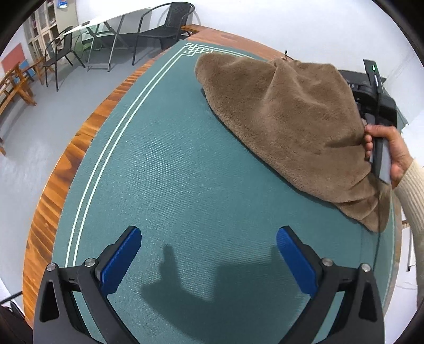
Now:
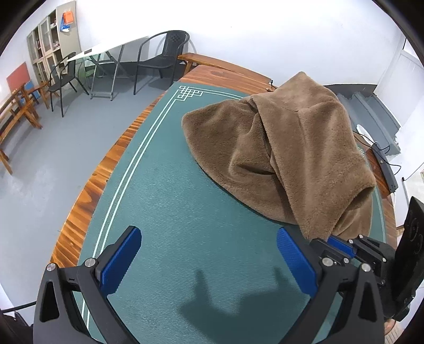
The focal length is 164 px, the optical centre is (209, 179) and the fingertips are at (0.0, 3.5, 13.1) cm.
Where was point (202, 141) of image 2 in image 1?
[226, 83]
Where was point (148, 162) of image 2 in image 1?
[146, 115]
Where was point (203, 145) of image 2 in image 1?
[227, 88]
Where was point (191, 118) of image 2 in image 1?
[210, 58]
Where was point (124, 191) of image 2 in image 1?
[112, 151]
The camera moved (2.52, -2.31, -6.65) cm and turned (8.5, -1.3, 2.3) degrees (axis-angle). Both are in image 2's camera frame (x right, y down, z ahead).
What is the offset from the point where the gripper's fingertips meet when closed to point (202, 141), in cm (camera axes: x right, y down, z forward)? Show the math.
Same point in image 1: (226, 83)
Lens distortion: too large to triangulate
Depth ≈ 27.6 cm
Right of the camera ≈ -1.1 cm
Down from the camera ≈ -6.6 cm
From the fingertips = (right, down, depth) − fingertips = (-1.1, -6.6, 27.6) − (0.0, 3.5, 13.1) = (-1.1, -10.1, 14.5) cm
Between the fingers? no
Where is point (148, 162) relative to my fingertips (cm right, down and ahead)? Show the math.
Same point in image 1: (146, 115)
Lens distortion: too large to triangulate
Depth ≈ 28.3 cm
Right of the camera ≈ -11.0 cm
Down from the camera ≈ -3.2 cm
From the fingertips = (right, down, depth) − fingertips = (-11.0, -3.2, 28.3) − (0.0, 3.5, 13.1) = (-11.0, -6.7, 15.2) cm
Between the fingers? no
